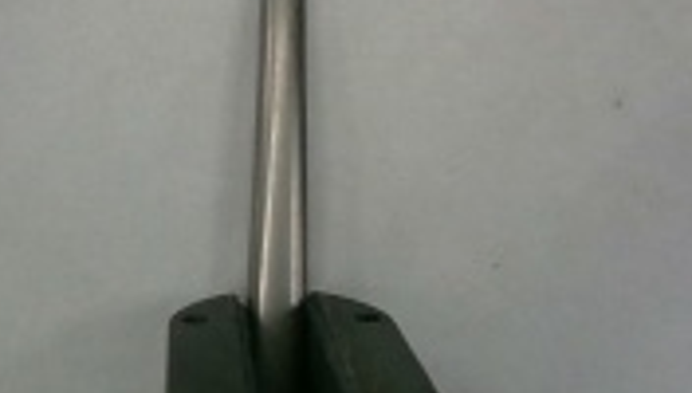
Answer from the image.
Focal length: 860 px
Estimate how far from the lens point (115, 155) is. (Unit: cm)
10.7 cm
I want to know how far point (285, 104) is from the camera. (Unit: cm)
11.1 cm
Find the distance between point (355, 320) and the camera. (Unit: cm)
9.1 cm
From the camera, how far is point (68, 241), in cm?
10.5 cm
